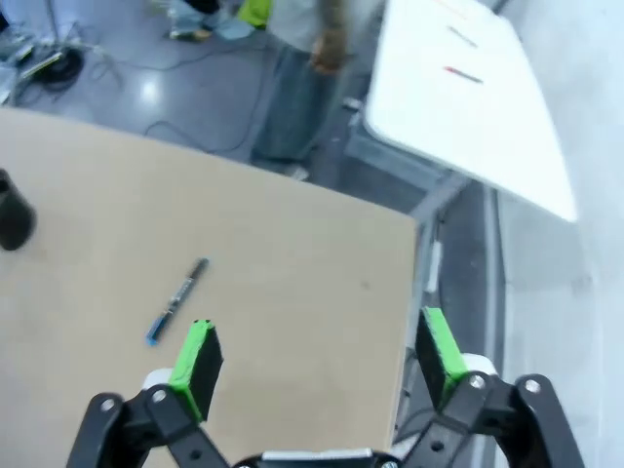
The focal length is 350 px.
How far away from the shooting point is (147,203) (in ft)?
1.56

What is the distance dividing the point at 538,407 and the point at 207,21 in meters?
2.52

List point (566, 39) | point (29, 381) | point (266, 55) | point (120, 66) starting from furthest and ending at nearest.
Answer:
point (266, 55) > point (120, 66) > point (566, 39) > point (29, 381)

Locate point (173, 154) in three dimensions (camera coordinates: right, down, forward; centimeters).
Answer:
(-22.1, -13.7, 51.9)

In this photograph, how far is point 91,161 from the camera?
0.48m

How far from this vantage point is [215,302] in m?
0.44

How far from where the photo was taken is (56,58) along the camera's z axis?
1557 millimetres

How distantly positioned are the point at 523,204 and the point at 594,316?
0.82 m

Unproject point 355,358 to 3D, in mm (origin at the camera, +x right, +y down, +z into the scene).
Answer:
(58, 159, 459)

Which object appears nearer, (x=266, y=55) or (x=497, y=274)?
(x=497, y=274)

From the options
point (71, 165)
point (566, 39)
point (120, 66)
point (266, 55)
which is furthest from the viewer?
point (266, 55)

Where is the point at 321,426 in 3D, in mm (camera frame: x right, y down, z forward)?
(11, 238, 409)

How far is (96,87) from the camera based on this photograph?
1.63 meters

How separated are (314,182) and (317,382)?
1.39m

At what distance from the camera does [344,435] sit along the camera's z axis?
0.41 m

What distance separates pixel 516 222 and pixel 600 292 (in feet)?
2.48

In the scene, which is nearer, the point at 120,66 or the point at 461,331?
the point at 461,331

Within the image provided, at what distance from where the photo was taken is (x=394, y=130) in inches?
26.22

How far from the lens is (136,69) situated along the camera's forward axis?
1.75 m

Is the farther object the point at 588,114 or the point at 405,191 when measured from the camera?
the point at 405,191

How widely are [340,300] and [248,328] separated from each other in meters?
0.13

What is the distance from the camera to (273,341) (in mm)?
442

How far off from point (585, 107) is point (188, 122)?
1952 millimetres
